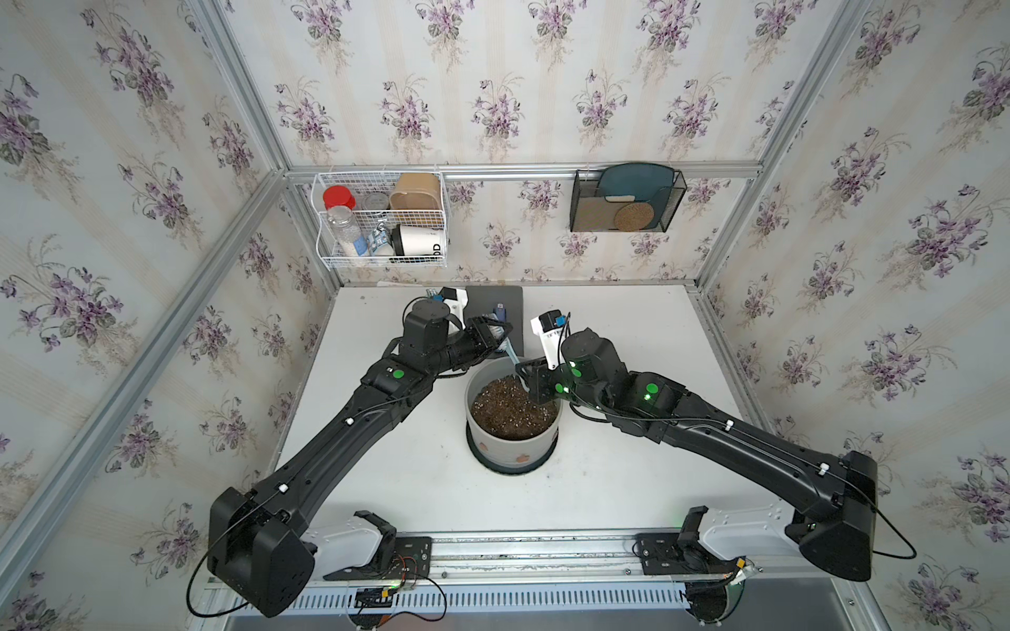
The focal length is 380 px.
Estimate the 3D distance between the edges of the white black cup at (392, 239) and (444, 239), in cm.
12.3
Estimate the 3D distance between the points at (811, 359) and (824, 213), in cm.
32.3
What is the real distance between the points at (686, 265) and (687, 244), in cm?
10.4
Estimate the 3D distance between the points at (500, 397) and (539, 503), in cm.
23.9
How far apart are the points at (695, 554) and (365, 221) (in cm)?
97.3
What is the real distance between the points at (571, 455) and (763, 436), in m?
0.49
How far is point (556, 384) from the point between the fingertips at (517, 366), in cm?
12.2
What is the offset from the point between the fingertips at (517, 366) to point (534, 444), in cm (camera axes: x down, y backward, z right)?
14.9, -1.4, 3.2
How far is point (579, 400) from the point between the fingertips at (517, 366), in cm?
16.5
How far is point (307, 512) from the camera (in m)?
0.42
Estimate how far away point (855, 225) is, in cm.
76.8
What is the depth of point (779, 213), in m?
0.95
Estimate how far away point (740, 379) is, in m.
1.06
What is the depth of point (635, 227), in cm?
102.0
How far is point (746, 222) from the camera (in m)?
1.07
